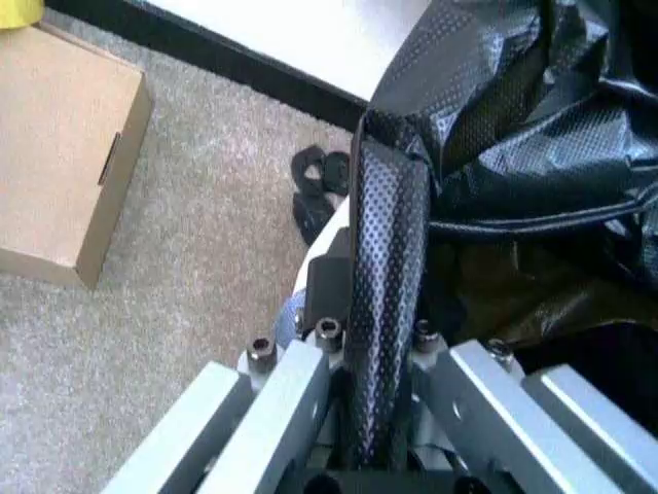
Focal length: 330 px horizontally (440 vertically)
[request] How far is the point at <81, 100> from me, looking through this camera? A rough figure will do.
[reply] 34cm
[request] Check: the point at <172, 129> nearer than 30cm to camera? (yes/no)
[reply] No
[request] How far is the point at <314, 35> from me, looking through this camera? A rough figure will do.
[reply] 42cm
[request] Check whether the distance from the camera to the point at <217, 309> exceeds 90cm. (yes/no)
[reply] No
